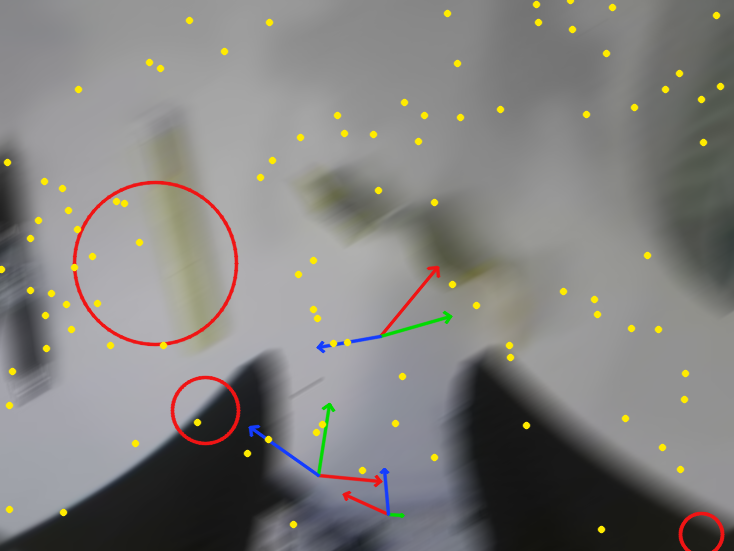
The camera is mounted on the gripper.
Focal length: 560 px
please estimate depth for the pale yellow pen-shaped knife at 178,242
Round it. 31 cm
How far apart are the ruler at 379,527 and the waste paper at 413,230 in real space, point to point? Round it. 15 cm
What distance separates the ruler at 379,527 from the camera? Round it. 29 cm
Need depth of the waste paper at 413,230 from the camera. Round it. 28 cm
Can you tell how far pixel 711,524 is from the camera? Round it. 6 cm
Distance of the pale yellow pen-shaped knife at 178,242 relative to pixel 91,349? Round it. 8 cm
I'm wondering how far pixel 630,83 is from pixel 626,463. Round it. 18 cm
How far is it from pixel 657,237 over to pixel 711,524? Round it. 23 cm
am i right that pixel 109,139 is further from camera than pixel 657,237 yes
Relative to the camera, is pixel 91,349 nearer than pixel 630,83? no
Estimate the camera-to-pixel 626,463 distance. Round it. 28 cm
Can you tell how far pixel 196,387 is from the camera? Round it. 32 cm
